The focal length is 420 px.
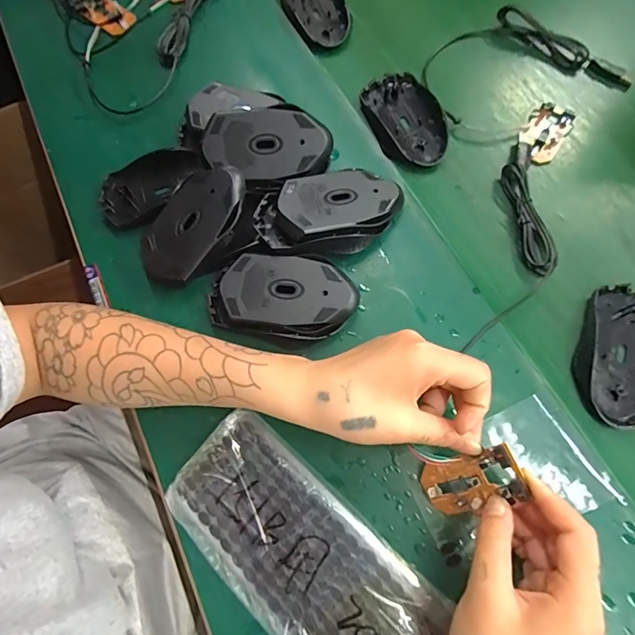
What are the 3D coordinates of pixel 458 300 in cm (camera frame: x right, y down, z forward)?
(11.9, -1.5, 35.9)

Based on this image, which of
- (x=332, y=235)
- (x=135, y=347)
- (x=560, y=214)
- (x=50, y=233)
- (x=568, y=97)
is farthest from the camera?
(x=50, y=233)

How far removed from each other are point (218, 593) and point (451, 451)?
0.190 metres

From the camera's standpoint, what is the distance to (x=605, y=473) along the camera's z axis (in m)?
0.313

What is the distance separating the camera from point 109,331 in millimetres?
296

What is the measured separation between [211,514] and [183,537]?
0.083 feet

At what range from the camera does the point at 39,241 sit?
3.155 ft

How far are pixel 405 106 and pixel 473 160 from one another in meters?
0.090

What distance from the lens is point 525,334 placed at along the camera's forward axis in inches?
13.72

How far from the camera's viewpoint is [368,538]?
11.87 inches

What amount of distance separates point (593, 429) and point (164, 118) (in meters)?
0.486

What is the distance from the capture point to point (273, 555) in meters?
0.298

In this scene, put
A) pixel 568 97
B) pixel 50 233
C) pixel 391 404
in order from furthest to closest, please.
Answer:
pixel 50 233 > pixel 568 97 > pixel 391 404

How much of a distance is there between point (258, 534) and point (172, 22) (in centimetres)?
51.6

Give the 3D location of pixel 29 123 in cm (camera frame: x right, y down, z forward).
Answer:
(-48.9, -32.9, 69.6)

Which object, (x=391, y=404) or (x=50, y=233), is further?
(x=50, y=233)

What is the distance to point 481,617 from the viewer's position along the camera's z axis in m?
0.240

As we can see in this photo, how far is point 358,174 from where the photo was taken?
1.227 feet

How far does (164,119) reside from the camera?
0.436 m

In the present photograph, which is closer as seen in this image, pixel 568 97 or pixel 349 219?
pixel 349 219

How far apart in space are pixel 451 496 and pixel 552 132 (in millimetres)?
352

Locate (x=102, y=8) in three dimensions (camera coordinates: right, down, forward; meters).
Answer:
(-0.258, -0.370, 0.488)

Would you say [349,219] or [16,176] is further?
[16,176]
